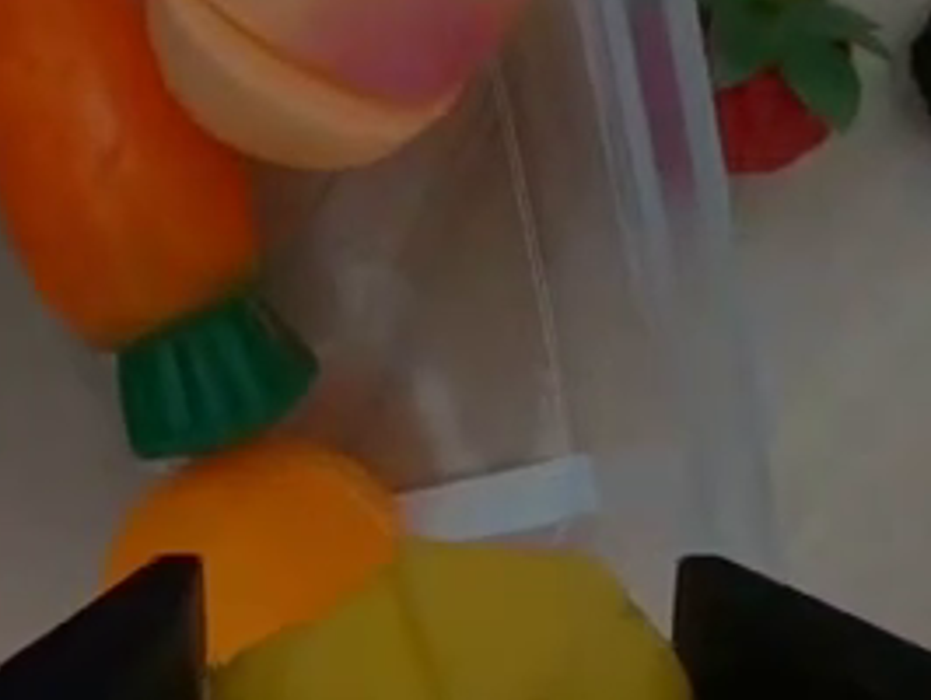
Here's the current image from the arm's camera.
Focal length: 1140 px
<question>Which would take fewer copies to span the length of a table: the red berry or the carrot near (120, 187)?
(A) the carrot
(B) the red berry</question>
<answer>A</answer>
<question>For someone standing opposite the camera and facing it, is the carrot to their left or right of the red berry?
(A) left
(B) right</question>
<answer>B</answer>
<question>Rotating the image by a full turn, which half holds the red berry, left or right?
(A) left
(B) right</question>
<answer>B</answer>
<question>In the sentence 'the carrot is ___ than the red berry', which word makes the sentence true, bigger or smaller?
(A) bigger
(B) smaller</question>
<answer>A</answer>
